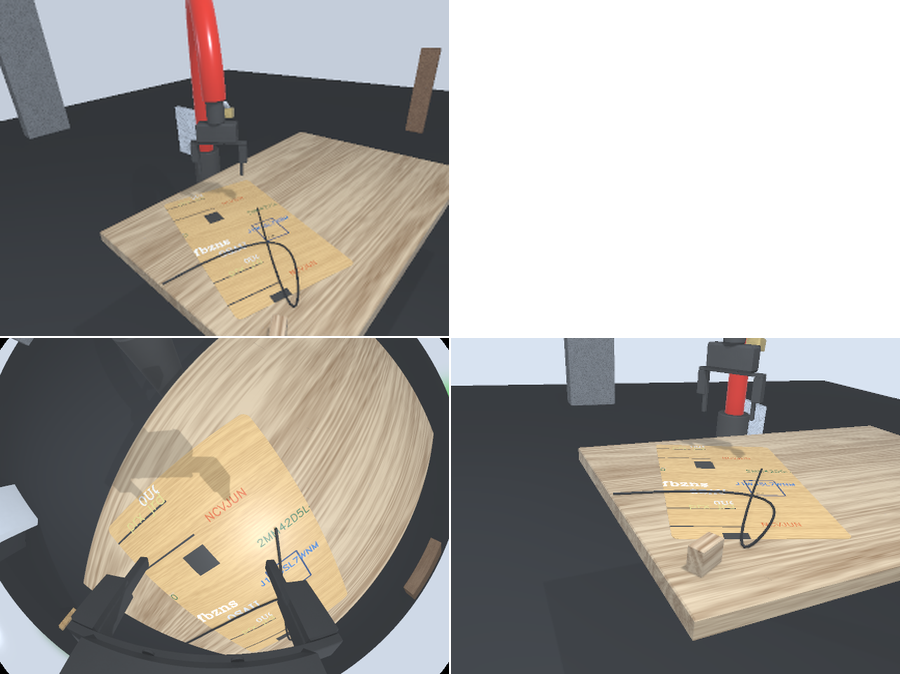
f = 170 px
Question: What depth does the camera see pixel x=317, y=546 at?
A) 19.4 inches
B) 9.3 inches
Answer: B

Question: Find the distance between pixel x=72, y=551 and the camera.
A) 34.8 inches
B) 17.4 inches
C) 69.8 inches
Answer: A

Question: In this picture, how far from the camera is pixel x=170, y=586?
A) 4.6 inches
B) 9.5 inches
Answer: B

Question: How far is it from pixel x=51, y=518 over to pixel x=304, y=366?
A) 63.5 inches
B) 118.6 inches
Answer: A

